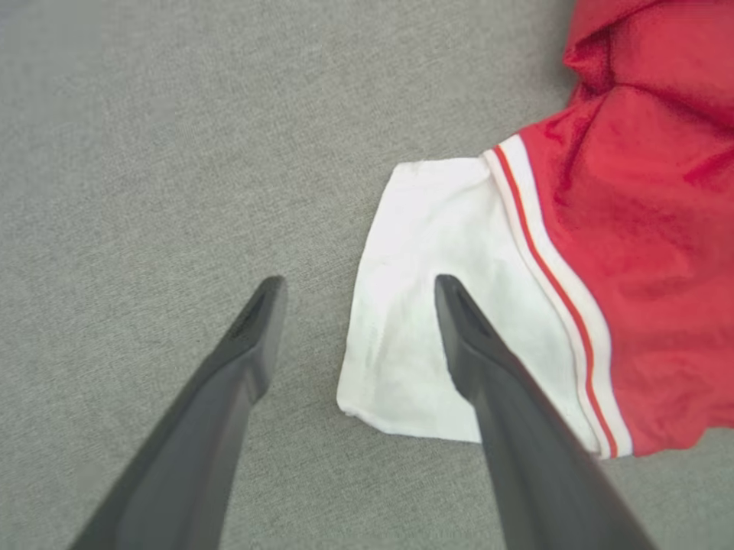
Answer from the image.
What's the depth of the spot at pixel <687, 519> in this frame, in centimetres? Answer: Roughly 19.1 centimetres.
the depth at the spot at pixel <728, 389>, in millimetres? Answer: The camera is 176 millimetres from the spot at pixel <728, 389>.
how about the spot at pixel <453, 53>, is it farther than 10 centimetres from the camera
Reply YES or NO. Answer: YES.
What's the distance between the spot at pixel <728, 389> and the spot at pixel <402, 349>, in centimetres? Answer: I'd say 15.1 centimetres.
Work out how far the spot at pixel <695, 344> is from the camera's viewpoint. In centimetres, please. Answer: Depth: 17.5 centimetres.
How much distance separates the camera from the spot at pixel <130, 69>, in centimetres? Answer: That's 20.2 centimetres.
